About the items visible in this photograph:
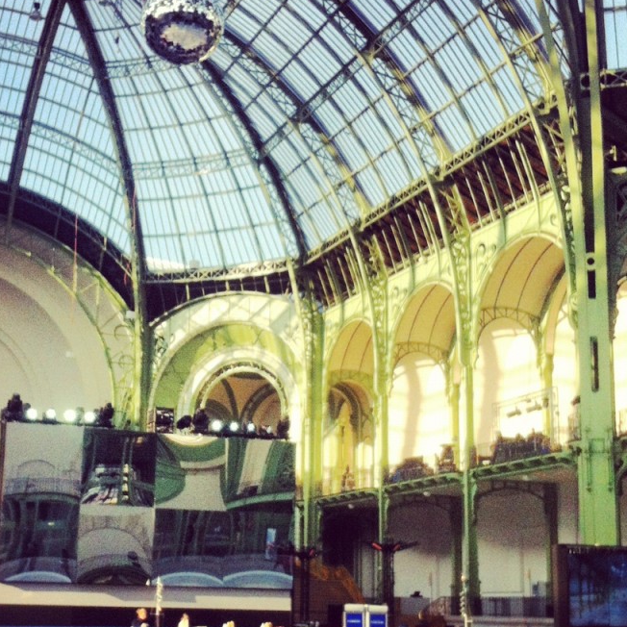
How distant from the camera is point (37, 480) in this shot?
41.9 m

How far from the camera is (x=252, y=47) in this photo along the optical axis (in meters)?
51.0

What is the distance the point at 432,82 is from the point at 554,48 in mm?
8813

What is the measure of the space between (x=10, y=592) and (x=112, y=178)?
27.0 m

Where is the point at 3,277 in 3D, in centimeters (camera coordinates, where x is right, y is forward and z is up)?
(-1808, 6360, 212)

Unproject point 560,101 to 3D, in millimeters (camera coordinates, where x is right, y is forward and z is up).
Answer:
(8038, 37051, 6919)

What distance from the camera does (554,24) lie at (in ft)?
125

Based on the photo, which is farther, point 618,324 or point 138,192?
point 138,192

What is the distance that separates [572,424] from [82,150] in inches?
1227

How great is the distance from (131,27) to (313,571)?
88.1 ft

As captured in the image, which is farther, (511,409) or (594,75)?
(511,409)

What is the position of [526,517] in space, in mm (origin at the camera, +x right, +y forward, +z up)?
(9324, 48857, -8974)

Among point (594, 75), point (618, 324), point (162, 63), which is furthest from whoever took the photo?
point (162, 63)

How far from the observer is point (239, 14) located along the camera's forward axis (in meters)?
50.0

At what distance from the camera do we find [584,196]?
3746cm

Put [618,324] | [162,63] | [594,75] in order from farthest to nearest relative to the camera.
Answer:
[162,63] → [618,324] → [594,75]

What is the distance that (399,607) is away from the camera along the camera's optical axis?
50.8 meters

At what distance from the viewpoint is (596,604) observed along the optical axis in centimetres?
2896

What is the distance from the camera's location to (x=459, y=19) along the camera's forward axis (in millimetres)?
41381

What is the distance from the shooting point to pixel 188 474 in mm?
44263

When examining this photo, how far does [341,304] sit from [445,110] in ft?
46.6

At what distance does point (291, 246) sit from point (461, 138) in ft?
49.2

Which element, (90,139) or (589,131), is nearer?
(589,131)
